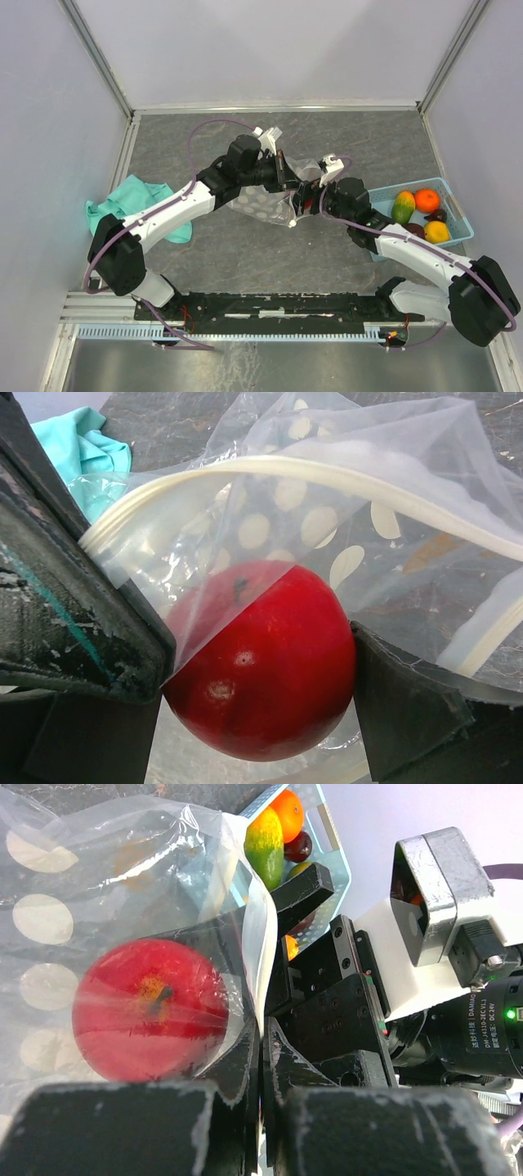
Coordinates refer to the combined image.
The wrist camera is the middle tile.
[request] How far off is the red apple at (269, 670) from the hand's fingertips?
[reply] 5.5 centimetres
